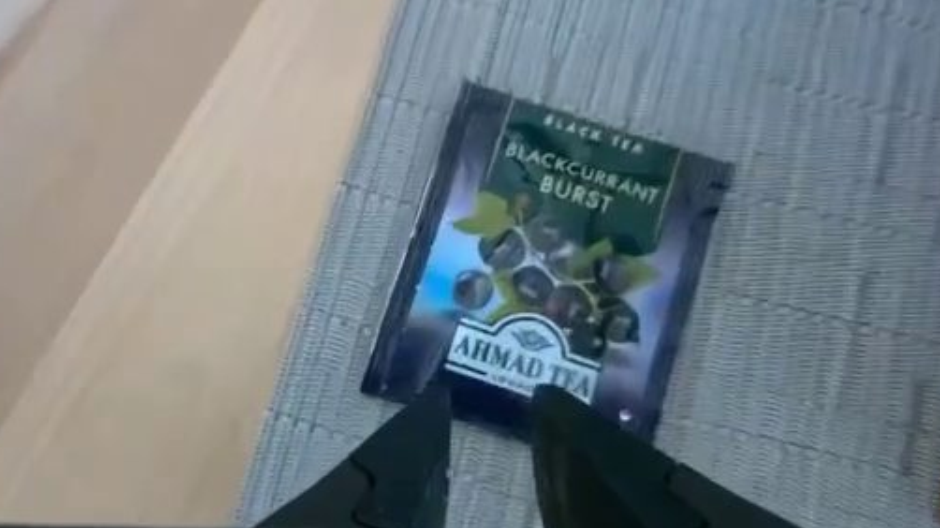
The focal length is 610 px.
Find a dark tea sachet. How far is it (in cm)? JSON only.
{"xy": [542, 298], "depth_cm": 14.8}
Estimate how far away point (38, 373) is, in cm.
14.5
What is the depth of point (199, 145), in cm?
15.5
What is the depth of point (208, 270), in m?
0.149
